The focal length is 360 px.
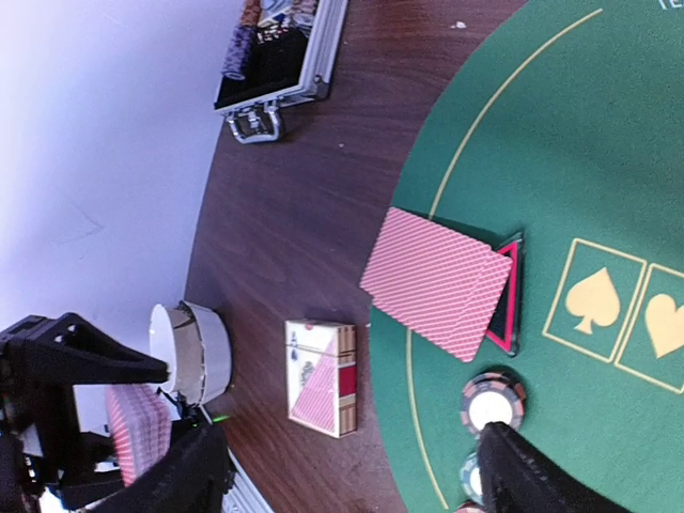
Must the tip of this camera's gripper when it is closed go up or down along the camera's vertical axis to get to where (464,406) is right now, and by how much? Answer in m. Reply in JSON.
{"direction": "down", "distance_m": 0.037}

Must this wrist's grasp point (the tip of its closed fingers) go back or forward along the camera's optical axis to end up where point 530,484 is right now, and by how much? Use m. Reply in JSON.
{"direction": "back", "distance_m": 0.033}

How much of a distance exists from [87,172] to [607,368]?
24.34 inches

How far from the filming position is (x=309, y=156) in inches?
13.25

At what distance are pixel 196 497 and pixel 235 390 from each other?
1.250 ft

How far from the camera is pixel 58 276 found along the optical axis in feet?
1.48

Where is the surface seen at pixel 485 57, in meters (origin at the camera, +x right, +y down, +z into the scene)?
(0.093, -0.132, 0.207)

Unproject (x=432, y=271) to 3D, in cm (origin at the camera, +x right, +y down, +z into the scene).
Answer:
(5.3, 1.1, 22.2)

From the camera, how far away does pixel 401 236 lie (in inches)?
9.70

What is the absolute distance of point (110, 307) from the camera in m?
0.52

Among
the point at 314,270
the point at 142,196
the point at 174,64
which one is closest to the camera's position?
the point at 314,270

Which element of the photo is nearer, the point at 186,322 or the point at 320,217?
the point at 320,217

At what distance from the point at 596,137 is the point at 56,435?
1.137 feet

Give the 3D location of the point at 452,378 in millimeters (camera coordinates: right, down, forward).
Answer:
(67, 80, 216)

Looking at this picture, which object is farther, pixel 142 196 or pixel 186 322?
pixel 142 196

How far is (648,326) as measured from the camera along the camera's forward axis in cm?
13.6

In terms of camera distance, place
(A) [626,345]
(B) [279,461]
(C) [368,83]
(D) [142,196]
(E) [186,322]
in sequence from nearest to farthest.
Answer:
1. (A) [626,345]
2. (C) [368,83]
3. (B) [279,461]
4. (E) [186,322]
5. (D) [142,196]

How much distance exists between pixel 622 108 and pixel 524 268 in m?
0.11

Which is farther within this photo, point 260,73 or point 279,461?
point 260,73

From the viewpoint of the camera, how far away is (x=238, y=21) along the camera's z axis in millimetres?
397

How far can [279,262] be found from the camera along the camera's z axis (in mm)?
360

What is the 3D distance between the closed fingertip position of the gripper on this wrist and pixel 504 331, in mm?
127

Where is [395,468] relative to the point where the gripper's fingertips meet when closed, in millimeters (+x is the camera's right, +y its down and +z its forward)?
(35, 108, 148)

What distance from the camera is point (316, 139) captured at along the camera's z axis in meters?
0.33

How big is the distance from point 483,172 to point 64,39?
1.794ft

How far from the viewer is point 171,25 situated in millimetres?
424

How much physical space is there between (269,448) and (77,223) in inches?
16.92
